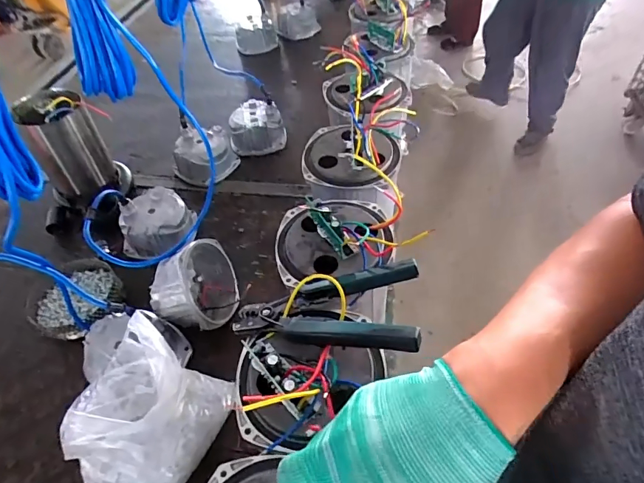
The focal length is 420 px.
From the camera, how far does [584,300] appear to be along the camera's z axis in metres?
0.278

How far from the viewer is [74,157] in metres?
0.819

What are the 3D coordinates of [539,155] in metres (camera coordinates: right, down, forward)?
(1.103, -0.436, 2.115)

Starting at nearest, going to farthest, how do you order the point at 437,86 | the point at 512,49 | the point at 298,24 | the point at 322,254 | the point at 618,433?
the point at 618,433, the point at 322,254, the point at 298,24, the point at 512,49, the point at 437,86

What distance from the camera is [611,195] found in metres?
2.104

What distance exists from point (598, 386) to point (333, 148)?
1.448 feet

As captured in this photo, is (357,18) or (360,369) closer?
(360,369)

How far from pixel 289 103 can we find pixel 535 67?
4.015ft

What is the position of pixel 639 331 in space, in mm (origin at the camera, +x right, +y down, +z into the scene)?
(163, 46, 214)

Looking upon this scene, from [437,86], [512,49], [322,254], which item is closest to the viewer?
[322,254]

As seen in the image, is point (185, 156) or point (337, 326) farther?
point (185, 156)

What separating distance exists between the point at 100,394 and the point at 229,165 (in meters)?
0.543

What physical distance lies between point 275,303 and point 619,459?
0.289 meters

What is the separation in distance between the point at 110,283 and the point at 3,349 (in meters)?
0.191

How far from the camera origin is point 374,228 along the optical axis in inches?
18.75

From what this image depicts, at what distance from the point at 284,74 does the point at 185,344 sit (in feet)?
2.809

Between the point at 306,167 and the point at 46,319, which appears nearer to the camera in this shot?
the point at 306,167

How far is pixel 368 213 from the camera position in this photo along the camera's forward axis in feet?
1.637

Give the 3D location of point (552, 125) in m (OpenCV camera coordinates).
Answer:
(1.177, -0.589, 2.126)

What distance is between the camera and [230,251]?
30.24 inches

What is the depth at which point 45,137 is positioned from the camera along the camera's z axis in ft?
2.518

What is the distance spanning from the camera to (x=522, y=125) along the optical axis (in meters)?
2.316

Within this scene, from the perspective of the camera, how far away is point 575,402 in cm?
25.2
